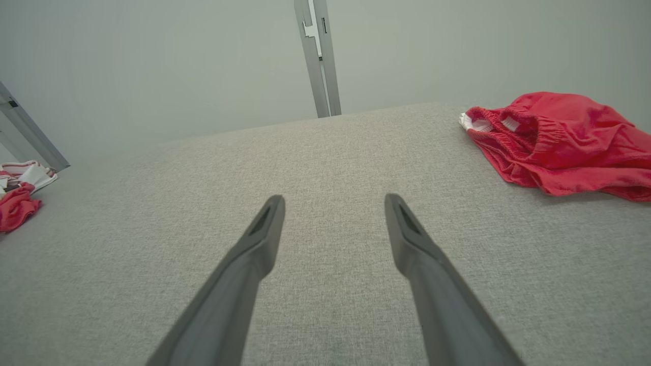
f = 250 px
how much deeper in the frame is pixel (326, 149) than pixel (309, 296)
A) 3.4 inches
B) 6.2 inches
B

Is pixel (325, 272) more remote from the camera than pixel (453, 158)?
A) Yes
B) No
B

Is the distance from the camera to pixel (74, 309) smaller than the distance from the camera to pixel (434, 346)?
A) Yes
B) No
B

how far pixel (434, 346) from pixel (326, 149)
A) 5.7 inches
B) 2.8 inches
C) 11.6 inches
C

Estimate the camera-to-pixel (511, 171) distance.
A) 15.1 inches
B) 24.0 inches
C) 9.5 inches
C

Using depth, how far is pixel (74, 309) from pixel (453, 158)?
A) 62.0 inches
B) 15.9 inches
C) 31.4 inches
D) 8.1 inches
B

